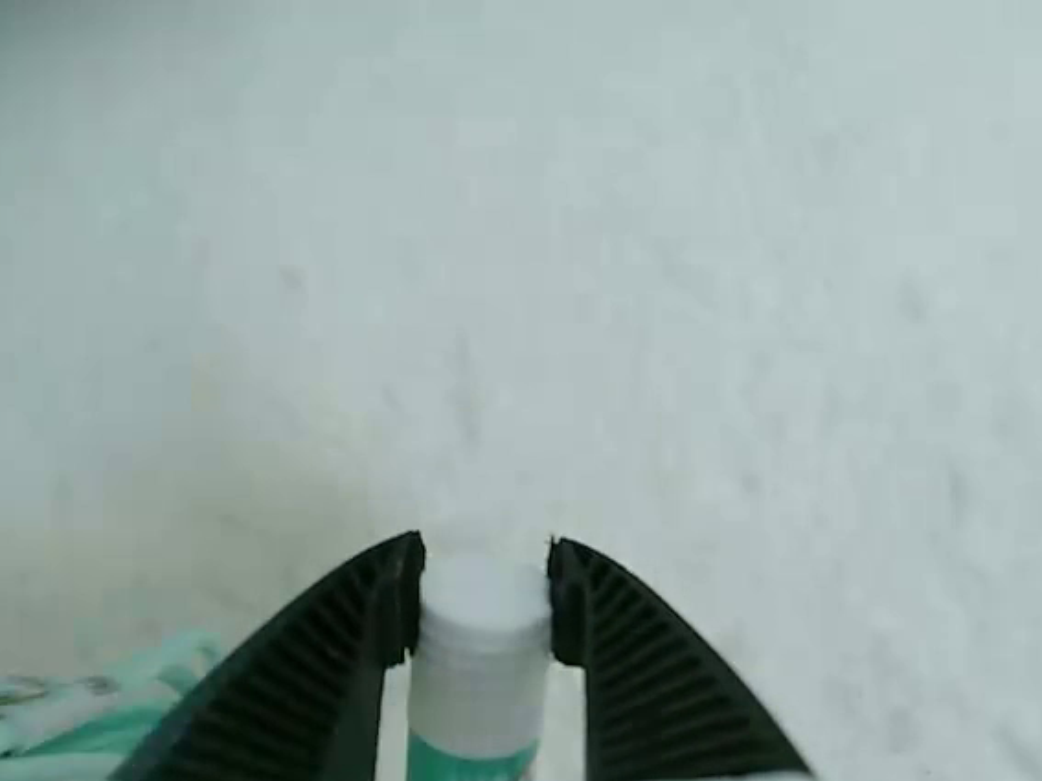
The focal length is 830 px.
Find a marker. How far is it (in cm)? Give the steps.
Position in the image: (480, 737)
Endpoints: (409, 716), (543, 725)
Span in pixels = √((543 - 409)² + (725 - 716)²) = 134 px
Real span ≈ 2.2 cm
Distance = focal length × real span / span in pixels = 830 × 2.2 / 134 = 13.6 cm
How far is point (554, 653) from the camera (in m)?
0.131
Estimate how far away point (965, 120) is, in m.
0.244
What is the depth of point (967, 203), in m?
0.242
